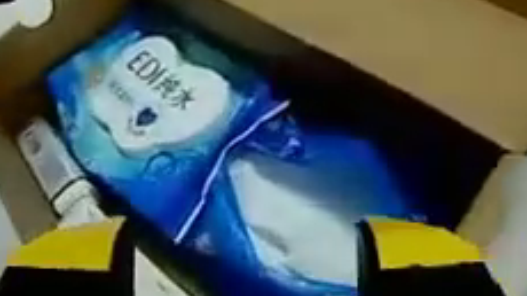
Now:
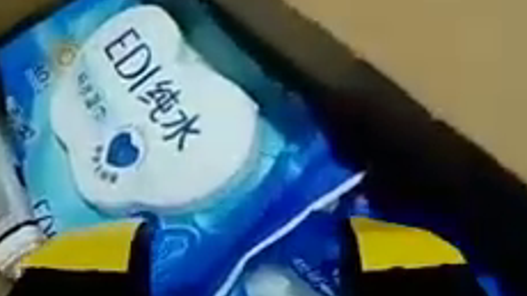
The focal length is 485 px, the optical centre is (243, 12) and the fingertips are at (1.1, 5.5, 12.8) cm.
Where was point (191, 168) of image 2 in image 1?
[190, 118]
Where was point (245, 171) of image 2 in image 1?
[223, 116]
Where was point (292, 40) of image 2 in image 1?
[250, 39]
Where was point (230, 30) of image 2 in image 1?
[209, 43]
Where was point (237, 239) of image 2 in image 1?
[220, 148]
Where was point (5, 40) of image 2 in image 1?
[54, 67]
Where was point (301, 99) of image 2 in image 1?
[253, 71]
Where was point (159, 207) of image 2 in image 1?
[171, 146]
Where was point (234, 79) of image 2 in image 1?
[214, 69]
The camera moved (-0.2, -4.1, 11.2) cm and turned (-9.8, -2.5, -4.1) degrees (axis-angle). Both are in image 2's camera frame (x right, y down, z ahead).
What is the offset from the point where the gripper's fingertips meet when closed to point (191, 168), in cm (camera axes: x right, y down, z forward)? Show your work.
In image 1: (190, 118)
Lens distortion: small
Corrected for the turn = (190, 118) rotated by (9.8, 2.5, 4.1) degrees = (208, 30)
Shift in y = 30 - 168 = -138 px
Pixels from centre = 30 - 12 = 18 px
Depth = (focal length * move down - pixels from centre * move ahead) / shift = (485 * (-4.1) - 18 * 11.2) / (-138) = (-1988.5 - 201.6) / (-138) = -2190.1 / (-138) = 15.9 cm
Right of the camera: about -1.8 cm
Down from the camera: about 5.3 cm
Offset = (right, down, depth) - fingertips = (-1.8, 5.3, 15.9) - (1.1, 5.5, 12.8) = (-2.9, -0.2, 3.1) cm
Is that point where the fingertips would close? no
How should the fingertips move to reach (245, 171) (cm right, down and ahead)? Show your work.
In image 1: (223, 116)
Lens distortion: small
Corrected for the turn = (223, 116) rotated by (9.8, 2.5, 4.1) degrees = (240, 31)
Shift in y = 31 - 171 = -140 px
Pixels from centre = 31 - 12 = 19 px
Depth = (focal length * move down - pixels from centre * move ahead) / shift = (485 * (-4.1) - 19 * 11.2) / (-140) = (-1988.5 - 212.8) / (-140) = -2201.3 / (-140) = 15.7 cm
Right of the camera: about 0.1 cm
Down from the camera: about 5.4 cm
Offset = (right, down, depth) - fingertips = (0.1, 5.4, 15.7) - (1.1, 5.5, 12.8) = (-1.0, -0.1, 2.9) cm
Is that point where the fingertips would close? no
